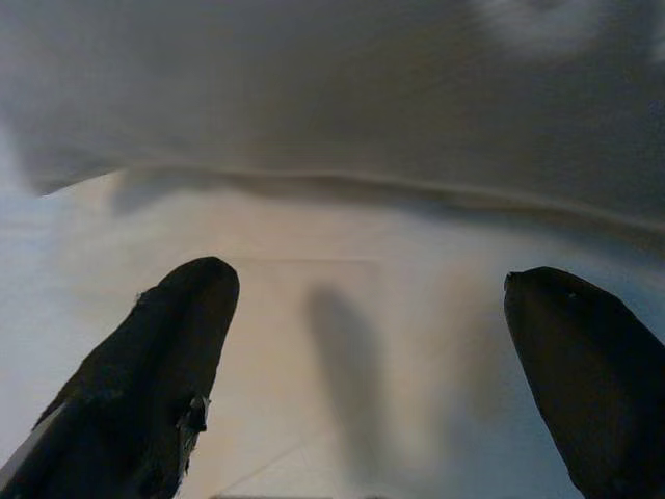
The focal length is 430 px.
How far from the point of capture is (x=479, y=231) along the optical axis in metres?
0.144

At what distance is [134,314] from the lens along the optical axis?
7.2cm

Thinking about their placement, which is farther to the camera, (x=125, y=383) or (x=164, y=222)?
(x=164, y=222)

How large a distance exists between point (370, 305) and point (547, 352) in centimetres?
8.0

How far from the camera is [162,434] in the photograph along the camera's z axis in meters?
0.064

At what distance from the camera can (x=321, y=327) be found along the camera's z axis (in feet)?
0.546

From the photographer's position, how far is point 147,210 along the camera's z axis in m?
0.222

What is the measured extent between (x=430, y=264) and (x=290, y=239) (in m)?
0.061

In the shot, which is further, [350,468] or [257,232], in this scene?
[257,232]

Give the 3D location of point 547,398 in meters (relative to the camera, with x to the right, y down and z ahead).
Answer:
(0.042, 0.030, 0.087)

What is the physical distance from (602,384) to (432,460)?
84 mm

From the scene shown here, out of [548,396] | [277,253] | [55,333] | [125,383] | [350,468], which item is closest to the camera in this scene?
[125,383]

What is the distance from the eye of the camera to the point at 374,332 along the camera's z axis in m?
0.157

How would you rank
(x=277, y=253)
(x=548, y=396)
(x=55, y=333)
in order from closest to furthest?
(x=548, y=396)
(x=277, y=253)
(x=55, y=333)

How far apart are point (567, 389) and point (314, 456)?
0.104 m

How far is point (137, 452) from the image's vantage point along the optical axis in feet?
0.194

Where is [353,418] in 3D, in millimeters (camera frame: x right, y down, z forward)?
(6, 60, 153)

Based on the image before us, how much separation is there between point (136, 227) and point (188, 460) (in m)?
0.178

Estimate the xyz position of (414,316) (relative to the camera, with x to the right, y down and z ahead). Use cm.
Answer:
(2.7, 2.3, 15.2)

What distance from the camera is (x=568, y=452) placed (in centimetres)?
7.8

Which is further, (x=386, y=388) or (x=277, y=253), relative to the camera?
(x=277, y=253)

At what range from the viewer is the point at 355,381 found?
15.6cm
